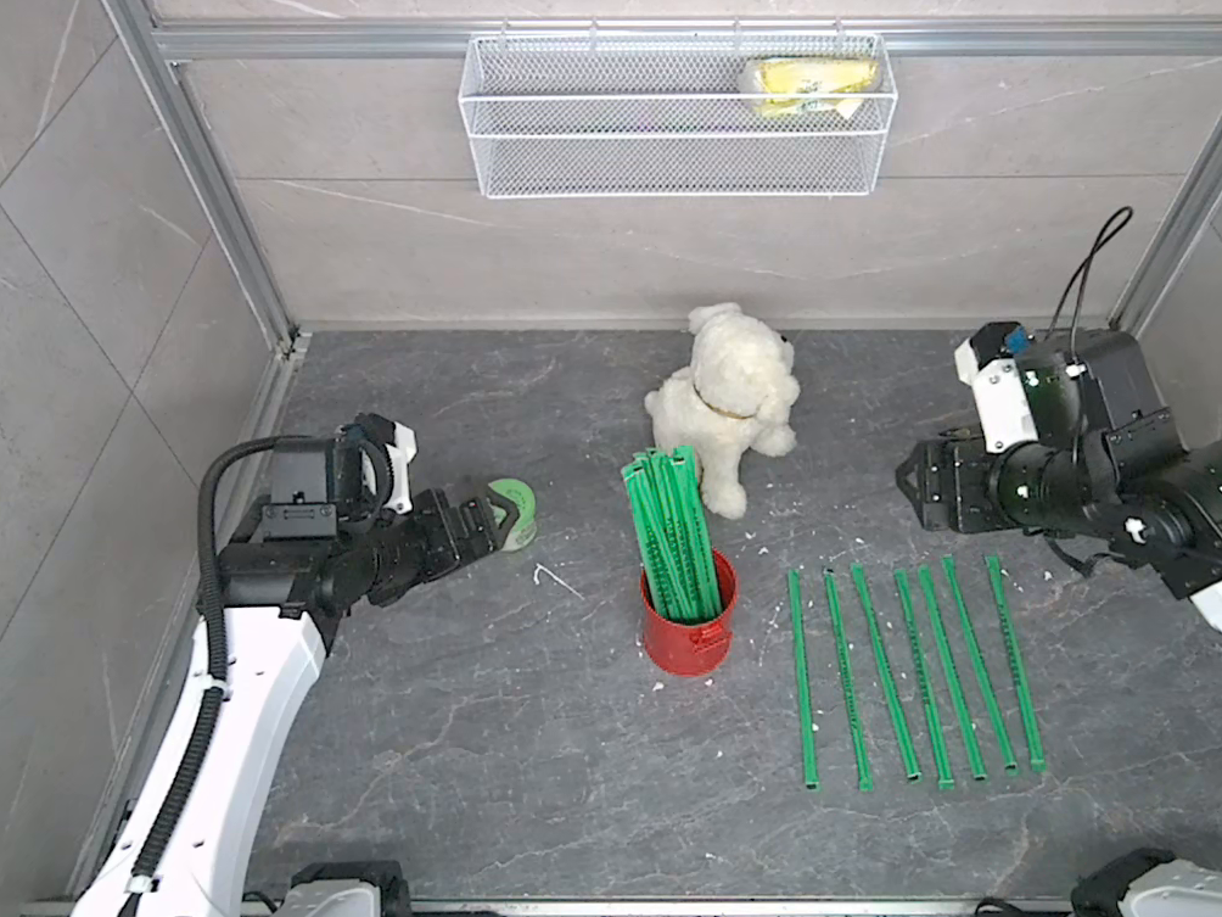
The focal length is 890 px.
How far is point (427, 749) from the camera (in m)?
0.866
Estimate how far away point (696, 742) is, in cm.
87.4
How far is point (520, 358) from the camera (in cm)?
120.4
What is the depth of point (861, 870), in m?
0.801
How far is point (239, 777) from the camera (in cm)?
45.5
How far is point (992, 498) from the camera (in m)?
0.619
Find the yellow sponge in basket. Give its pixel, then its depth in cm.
(784, 87), 87.0 cm
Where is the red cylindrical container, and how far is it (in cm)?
(685, 649), 85.0 cm
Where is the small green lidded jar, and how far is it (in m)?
(516, 491), 1.004 m
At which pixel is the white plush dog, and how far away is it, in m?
(735, 400), 0.942 m
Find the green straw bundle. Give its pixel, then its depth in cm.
(666, 484), 84.3 cm
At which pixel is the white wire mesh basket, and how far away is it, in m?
(797, 113), 0.909 m
